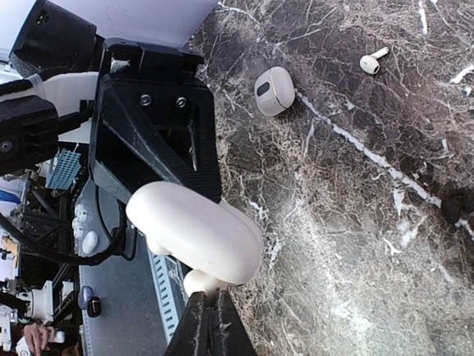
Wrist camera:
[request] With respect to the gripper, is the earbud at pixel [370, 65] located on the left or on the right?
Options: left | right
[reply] right
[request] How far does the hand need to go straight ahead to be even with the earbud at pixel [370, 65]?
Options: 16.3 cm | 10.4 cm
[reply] 16.3 cm
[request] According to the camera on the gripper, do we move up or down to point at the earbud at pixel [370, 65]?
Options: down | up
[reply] up
